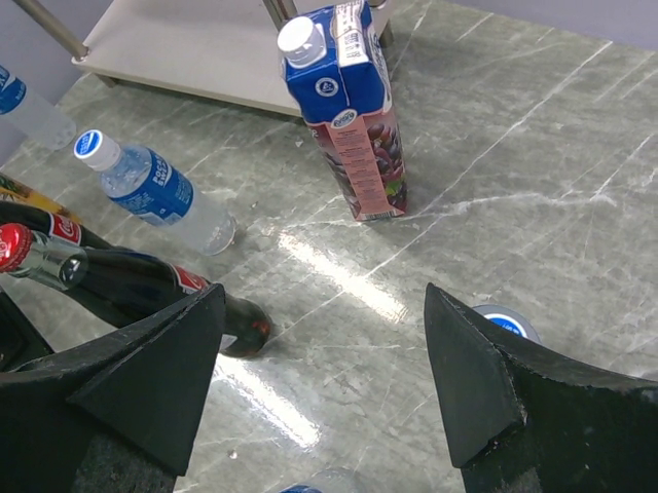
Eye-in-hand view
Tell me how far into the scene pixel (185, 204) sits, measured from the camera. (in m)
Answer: 0.429 m.
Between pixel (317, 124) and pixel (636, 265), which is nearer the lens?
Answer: Pixel (317, 124).
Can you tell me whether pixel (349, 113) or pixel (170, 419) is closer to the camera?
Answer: Pixel (170, 419).
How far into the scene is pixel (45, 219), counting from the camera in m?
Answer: 0.413 m.
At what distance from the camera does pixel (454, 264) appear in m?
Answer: 0.432 m.
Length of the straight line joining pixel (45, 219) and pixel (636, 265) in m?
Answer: 0.591 m.
